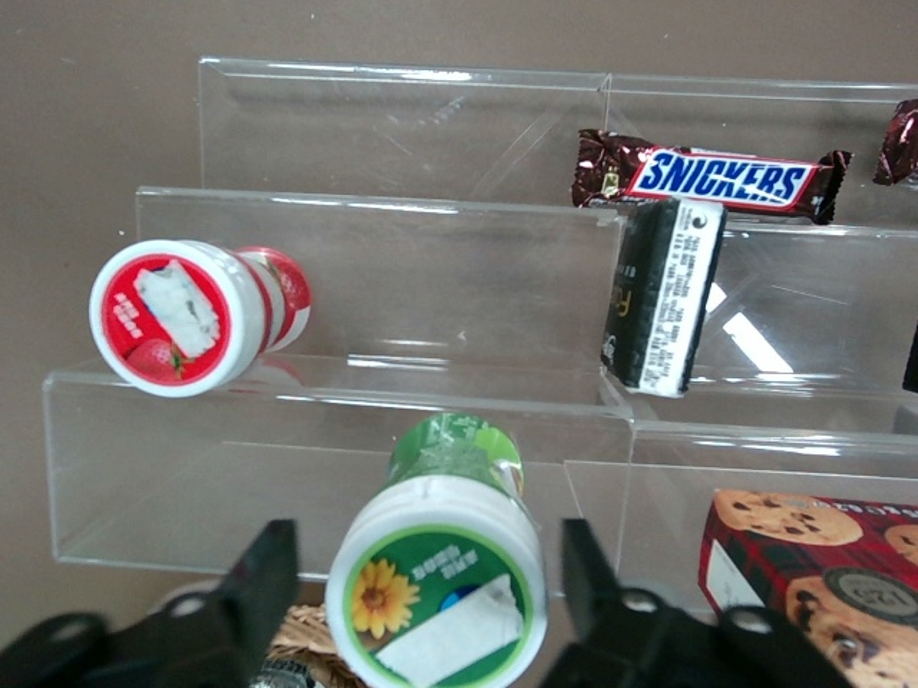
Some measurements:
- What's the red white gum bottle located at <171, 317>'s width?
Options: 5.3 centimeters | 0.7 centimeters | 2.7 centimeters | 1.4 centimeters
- 5.3 centimeters
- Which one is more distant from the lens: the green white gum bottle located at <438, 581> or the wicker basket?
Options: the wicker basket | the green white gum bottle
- the wicker basket
